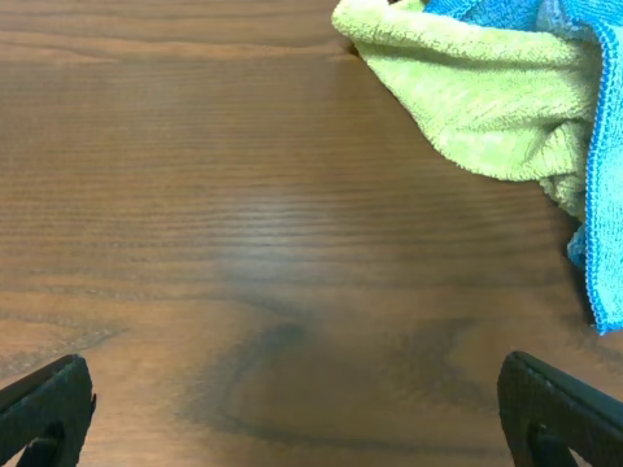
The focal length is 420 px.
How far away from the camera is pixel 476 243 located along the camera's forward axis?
0.729 feet

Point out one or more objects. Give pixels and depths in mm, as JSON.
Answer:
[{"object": "lime-green cloth", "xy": [487, 96], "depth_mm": 224}]

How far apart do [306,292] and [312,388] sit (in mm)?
44

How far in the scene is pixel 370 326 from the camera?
0.196m

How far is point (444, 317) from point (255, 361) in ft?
0.296

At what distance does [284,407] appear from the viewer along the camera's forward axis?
0.576 ft

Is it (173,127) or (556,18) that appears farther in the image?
(173,127)

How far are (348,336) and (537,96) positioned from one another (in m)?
0.148

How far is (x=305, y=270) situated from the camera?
0.679 ft

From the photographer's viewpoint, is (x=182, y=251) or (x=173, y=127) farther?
(x=173, y=127)

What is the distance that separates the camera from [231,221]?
0.217 m

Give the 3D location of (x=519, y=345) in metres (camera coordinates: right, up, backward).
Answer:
(0.095, -0.051, -0.197)

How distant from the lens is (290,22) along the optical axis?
0.984 ft

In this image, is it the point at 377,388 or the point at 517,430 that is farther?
the point at 377,388

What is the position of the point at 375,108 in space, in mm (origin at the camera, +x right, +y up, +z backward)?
(40, 78, -265)

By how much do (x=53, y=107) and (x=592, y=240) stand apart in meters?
0.298

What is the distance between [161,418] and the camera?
16.9cm

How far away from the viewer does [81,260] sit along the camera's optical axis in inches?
7.86
